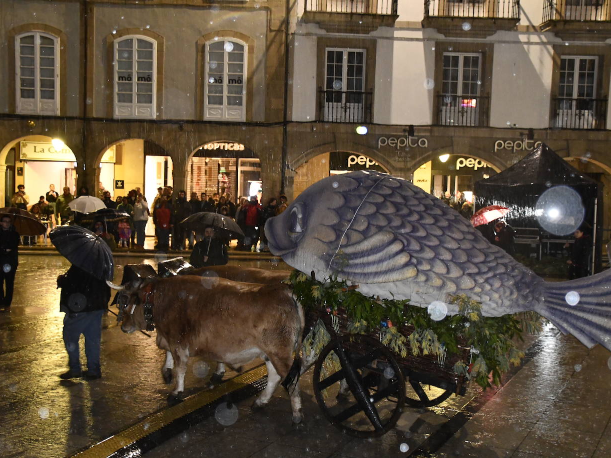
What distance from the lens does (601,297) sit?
195 inches

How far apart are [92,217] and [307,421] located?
5.49 metres

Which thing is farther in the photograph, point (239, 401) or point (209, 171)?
point (209, 171)

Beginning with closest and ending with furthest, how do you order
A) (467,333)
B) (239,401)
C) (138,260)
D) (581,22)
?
1. (467,333)
2. (239,401)
3. (138,260)
4. (581,22)

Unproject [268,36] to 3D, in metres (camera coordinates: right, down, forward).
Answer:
(-1.25, -6.52, 22.10)

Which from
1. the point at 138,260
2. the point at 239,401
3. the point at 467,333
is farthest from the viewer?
the point at 138,260

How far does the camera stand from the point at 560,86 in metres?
22.4

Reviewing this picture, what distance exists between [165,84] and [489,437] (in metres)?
19.2

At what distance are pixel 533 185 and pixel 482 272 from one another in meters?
10.7

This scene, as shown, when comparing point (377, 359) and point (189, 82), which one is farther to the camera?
point (189, 82)

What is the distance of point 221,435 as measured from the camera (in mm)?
5618

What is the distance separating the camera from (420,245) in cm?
519

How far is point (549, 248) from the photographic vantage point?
1659 centimetres

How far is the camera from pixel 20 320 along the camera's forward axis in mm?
9618

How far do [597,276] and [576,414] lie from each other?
1957mm

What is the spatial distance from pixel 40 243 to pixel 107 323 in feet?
36.9

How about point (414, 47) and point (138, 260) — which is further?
point (414, 47)

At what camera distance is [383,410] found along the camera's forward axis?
6.42m

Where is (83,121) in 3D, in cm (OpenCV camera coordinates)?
(-767, -372, 2254)

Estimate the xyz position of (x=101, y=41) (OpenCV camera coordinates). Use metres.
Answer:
(-6.96, -6.41, 22.32)

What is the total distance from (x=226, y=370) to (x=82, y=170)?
16.8 m

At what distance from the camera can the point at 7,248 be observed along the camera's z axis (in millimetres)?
10583

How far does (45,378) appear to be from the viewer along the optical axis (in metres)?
6.90
